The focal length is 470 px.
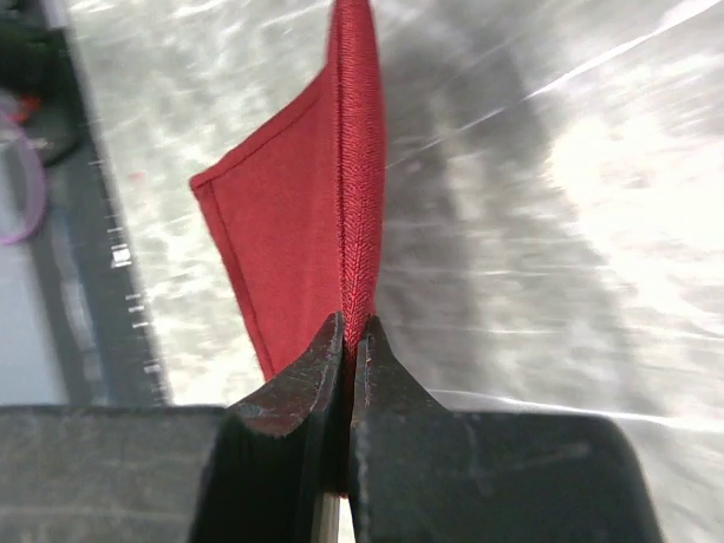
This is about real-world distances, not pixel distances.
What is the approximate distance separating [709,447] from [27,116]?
1.909 ft

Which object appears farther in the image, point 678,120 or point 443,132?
point 443,132

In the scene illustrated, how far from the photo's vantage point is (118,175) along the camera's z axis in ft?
1.32

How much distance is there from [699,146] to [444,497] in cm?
27.5

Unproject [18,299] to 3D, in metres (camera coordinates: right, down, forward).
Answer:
(-0.333, 0.027, 0.452)

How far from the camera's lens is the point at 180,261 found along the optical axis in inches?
14.72

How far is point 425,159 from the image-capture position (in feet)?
0.95

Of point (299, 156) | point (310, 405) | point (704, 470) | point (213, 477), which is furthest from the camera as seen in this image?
point (299, 156)

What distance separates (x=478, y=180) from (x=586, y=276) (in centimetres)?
8.3

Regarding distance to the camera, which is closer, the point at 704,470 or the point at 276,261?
the point at 704,470

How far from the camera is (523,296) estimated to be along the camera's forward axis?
0.880 feet

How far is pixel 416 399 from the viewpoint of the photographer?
0.08 m

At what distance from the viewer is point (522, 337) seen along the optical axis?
0.881 ft

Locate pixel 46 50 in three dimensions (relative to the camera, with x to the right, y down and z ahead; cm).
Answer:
(-28.9, -20.3, 42.5)

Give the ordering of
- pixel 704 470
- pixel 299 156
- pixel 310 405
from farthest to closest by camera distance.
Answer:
1. pixel 299 156
2. pixel 704 470
3. pixel 310 405

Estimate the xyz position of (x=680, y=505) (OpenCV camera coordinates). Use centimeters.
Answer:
(16.6, 12.2, 23.7)

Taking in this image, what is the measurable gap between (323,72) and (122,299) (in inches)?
10.03

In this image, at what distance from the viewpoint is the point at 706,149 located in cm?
23.2

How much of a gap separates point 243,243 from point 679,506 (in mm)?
307

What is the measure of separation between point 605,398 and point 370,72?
0.690ft

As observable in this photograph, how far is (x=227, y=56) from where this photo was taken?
355 millimetres

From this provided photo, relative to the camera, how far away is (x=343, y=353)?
0.362 ft

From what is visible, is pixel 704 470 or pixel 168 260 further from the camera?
pixel 168 260
